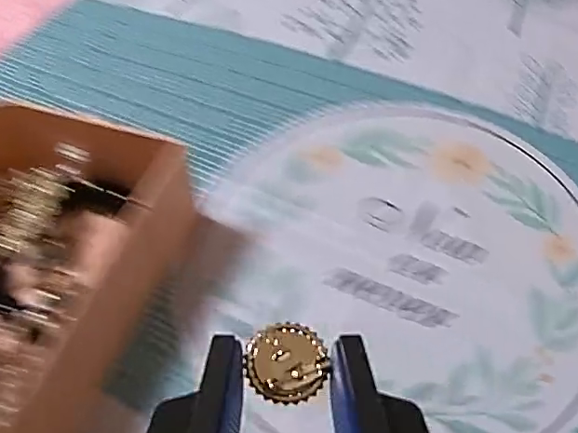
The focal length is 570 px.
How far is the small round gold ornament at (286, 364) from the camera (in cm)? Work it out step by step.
Actual size ≈ 1.8 cm
Endpoints: (282, 323), (291, 405)
Apparent size = √((291 − 282)² + (405 − 323)²) = 82 px
Depth = focal length × actual size / apparent size = 570 × 1.8 / 82 = 12.5 cm
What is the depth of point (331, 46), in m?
0.35
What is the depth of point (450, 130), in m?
0.30
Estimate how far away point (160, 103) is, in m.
0.33
